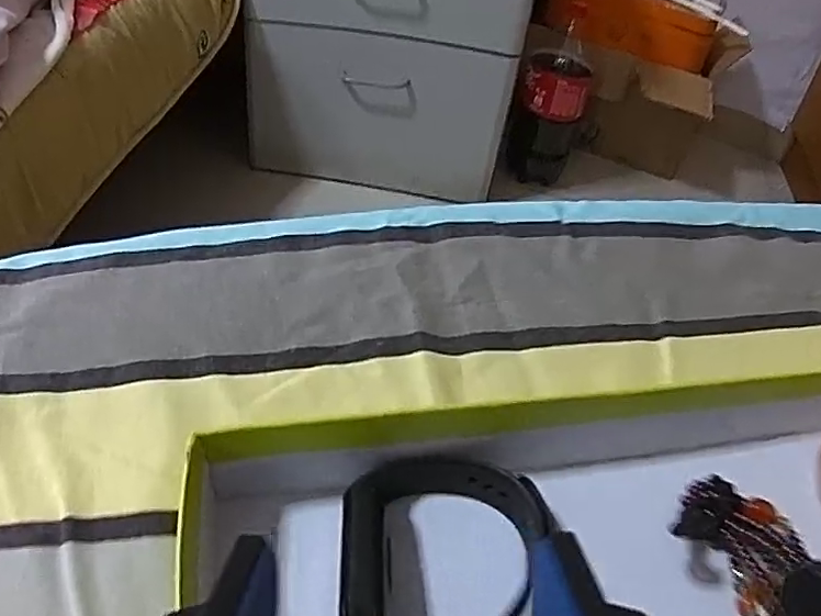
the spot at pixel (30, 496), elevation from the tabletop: 0 cm
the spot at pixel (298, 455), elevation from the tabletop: 2 cm
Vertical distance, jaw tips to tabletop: 4 cm
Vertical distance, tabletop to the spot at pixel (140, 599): 0 cm
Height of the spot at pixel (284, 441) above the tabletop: 3 cm
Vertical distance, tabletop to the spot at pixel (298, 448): 2 cm
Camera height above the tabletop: 17 cm
